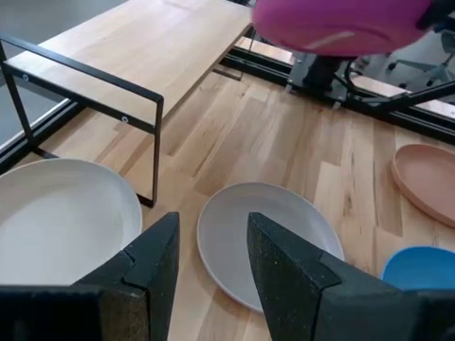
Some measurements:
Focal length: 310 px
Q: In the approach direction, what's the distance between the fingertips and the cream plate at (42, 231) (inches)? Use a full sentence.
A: Only counting the approach direction, the cream plate at (42, 231) is forward of the fingertip plane by 8.9 in.
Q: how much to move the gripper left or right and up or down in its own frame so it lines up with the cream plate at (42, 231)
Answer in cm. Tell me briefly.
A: It's 18.9 cm left and 13.7 cm down.
